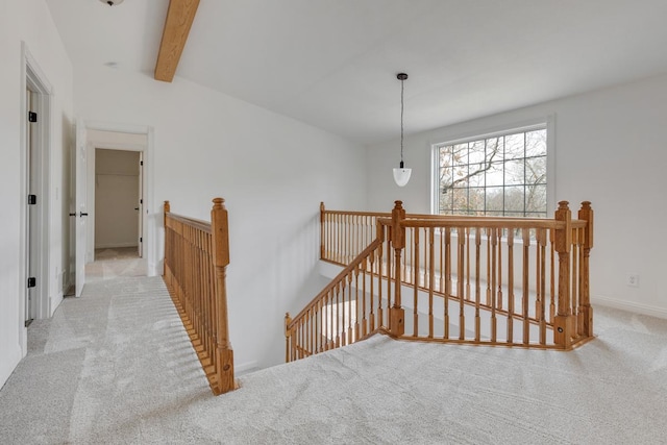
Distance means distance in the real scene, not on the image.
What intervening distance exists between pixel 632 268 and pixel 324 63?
3892 mm

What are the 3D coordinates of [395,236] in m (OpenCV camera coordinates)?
(0.46, 0.10, 2.56)

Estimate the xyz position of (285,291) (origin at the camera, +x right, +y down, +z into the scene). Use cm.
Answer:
(-84, 120, 597)

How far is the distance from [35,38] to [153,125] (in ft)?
6.86

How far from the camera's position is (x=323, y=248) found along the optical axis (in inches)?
250

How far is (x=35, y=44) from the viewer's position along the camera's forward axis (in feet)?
8.72

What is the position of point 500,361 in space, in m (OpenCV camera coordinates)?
(1.05, 0.87, 2.15)

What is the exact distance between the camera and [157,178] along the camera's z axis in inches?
187

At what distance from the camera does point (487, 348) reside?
2.36 m

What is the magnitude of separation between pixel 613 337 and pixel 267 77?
454 centimetres

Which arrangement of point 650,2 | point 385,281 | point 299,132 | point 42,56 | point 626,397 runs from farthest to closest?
point 299,132 > point 385,281 > point 42,56 > point 650,2 > point 626,397

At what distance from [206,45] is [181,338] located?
3236 mm

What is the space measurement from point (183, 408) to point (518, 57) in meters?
3.80

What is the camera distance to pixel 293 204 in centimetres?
603

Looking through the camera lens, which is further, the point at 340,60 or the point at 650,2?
the point at 340,60

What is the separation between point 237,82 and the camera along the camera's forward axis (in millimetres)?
4859

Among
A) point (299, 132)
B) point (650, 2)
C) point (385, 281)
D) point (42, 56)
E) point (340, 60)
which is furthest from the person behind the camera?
point (299, 132)

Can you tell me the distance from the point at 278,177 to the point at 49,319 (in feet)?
12.0

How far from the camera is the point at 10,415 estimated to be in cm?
160

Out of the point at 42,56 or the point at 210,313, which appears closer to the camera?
the point at 210,313

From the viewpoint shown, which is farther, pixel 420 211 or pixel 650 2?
pixel 420 211

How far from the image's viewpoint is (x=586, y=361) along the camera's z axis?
2.18 m

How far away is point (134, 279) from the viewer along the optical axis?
433 cm
